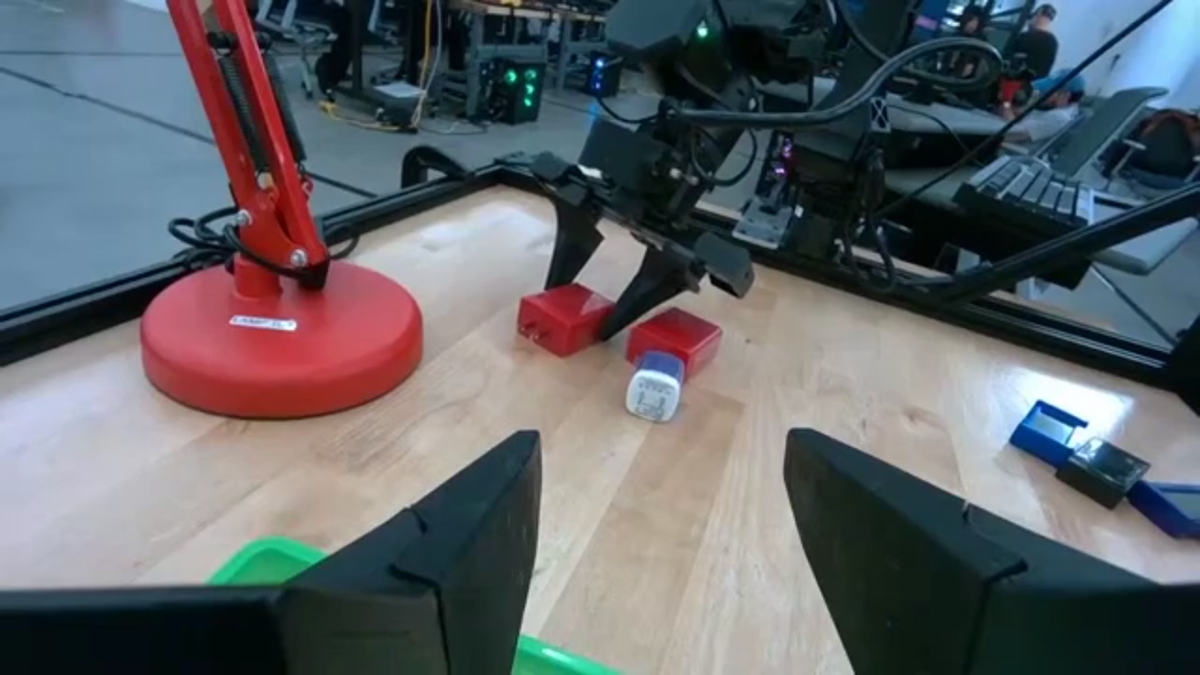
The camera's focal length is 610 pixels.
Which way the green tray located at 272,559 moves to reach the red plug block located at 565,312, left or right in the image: right.
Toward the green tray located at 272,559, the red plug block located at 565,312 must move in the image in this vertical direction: down.
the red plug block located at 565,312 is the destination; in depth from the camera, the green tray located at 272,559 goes farther
